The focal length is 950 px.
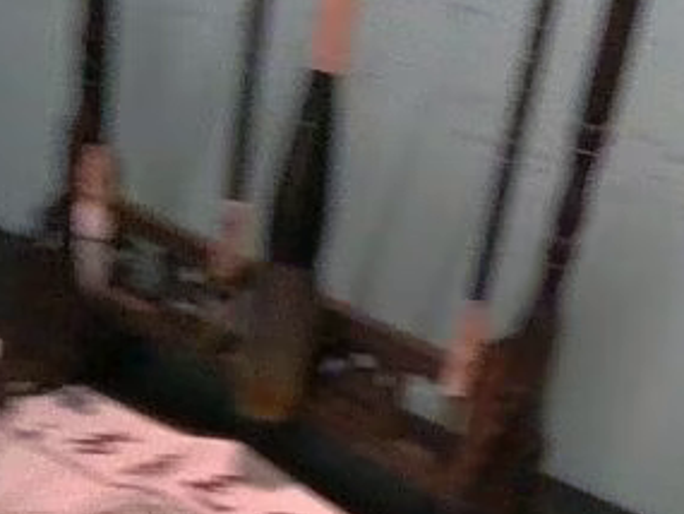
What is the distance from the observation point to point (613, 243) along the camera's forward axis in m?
0.44

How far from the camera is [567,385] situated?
466 mm

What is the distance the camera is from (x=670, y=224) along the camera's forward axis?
0.42 m

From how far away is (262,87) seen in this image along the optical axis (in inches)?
21.71

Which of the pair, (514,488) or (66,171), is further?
(66,171)

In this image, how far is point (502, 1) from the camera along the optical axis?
45.8 cm

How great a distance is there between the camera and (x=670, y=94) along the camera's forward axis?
0.41 meters

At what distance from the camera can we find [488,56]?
46.7 centimetres

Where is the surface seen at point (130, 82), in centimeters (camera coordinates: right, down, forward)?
(-12.4, -10.4, 60.9)

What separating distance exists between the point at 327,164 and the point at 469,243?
0.491 feet

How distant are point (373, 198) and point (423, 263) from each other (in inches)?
1.77

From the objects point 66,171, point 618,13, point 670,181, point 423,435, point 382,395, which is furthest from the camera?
point 423,435

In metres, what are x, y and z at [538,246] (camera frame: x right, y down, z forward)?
(0.099, -0.005, 0.467)

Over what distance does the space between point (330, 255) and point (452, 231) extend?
80 millimetres

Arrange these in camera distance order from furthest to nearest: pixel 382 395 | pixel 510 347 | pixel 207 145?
pixel 207 145 > pixel 382 395 > pixel 510 347

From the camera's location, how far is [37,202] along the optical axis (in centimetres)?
67.0

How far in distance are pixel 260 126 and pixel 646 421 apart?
0.893 ft

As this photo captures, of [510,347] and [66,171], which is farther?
[66,171]

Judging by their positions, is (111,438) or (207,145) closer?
(111,438)

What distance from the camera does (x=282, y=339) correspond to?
376 millimetres

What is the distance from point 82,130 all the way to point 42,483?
15.5 cm

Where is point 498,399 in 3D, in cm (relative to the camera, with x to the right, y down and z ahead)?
(5.7, 5.2, 33.6)

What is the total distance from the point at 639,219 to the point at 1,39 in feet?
1.44
